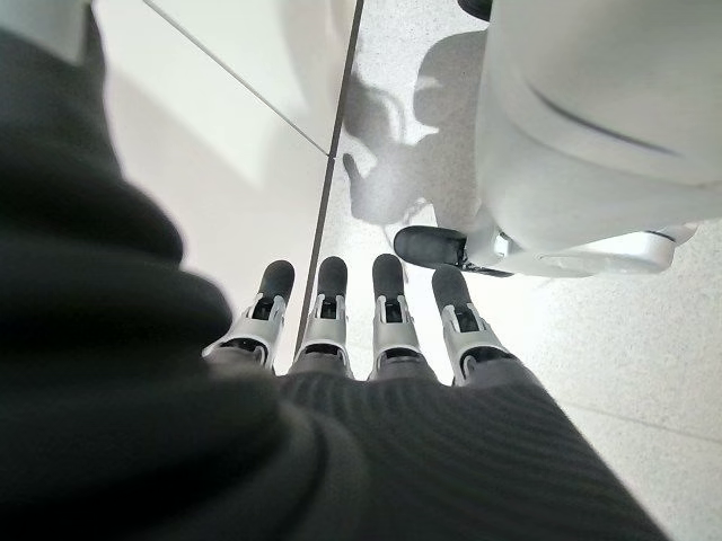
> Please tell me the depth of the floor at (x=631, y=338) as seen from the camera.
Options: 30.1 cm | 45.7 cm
45.7 cm
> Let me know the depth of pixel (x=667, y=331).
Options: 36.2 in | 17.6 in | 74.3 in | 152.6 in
17.6 in
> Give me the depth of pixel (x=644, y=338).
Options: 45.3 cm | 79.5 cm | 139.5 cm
45.3 cm
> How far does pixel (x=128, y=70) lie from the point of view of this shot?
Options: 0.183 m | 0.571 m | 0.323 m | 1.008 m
0.183 m
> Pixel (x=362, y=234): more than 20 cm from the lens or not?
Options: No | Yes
Yes
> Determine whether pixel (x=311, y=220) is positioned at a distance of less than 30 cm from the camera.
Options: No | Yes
No
